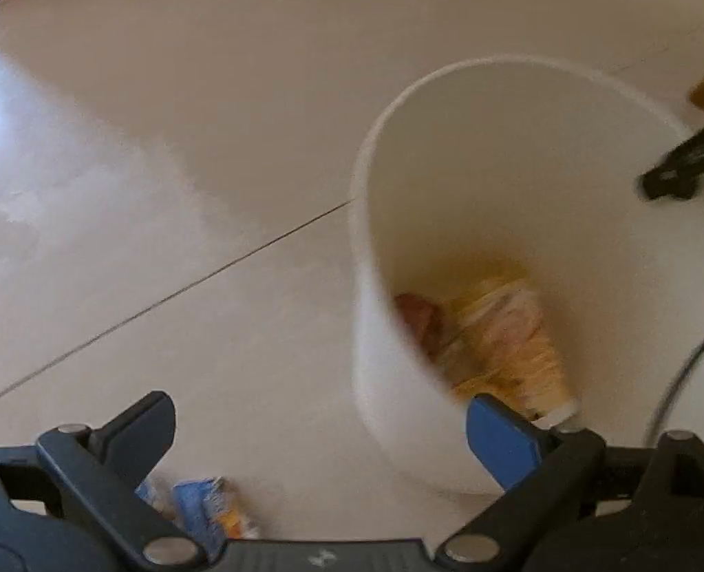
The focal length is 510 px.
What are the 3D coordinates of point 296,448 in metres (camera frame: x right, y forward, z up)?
(-0.047, 0.427, -0.142)

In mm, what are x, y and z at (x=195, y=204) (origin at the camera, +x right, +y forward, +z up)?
(-165, 518, 86)

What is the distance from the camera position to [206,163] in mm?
539

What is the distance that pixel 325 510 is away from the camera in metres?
0.408

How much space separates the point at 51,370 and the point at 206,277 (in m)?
0.192

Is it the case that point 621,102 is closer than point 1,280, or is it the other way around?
point 621,102

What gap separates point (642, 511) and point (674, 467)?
0.020 metres

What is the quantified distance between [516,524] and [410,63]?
2.046 feet

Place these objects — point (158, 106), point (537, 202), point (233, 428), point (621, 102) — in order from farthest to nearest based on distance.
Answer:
1. point (158, 106)
2. point (233, 428)
3. point (537, 202)
4. point (621, 102)

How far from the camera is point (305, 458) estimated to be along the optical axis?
0.424m

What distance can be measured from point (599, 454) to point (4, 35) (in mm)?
997

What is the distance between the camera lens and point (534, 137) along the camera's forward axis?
0.974ft

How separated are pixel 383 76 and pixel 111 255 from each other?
1.257 ft

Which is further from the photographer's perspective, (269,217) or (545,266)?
(269,217)

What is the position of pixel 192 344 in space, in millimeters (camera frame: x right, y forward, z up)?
(-149, 460, -56)

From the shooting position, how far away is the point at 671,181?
235mm

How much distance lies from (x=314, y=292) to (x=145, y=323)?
16.9cm

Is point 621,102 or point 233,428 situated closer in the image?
point 621,102

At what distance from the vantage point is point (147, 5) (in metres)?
0.666

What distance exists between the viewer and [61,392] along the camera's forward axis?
17.31 inches

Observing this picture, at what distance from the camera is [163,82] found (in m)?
0.591

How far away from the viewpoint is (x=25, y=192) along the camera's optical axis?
1.735ft

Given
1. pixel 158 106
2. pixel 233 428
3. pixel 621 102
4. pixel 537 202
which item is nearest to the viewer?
pixel 621 102
